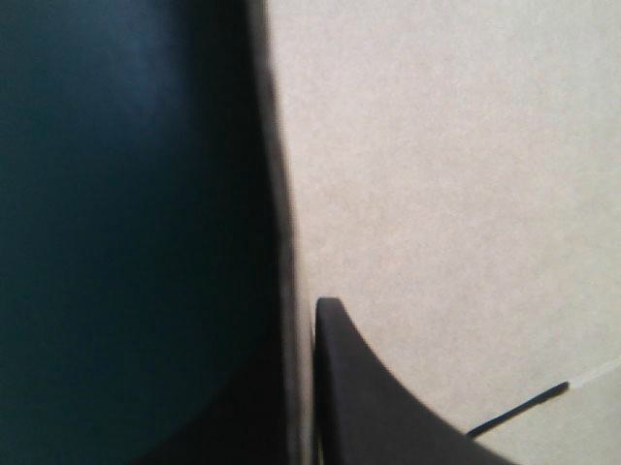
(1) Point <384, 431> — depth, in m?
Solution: 0.065 m
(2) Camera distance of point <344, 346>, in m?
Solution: 0.091 m
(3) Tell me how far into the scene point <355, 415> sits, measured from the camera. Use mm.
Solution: 70 mm
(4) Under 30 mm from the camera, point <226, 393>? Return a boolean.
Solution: false
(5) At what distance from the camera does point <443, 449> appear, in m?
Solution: 0.060 m
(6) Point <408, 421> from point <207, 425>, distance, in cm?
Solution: 2.8 cm
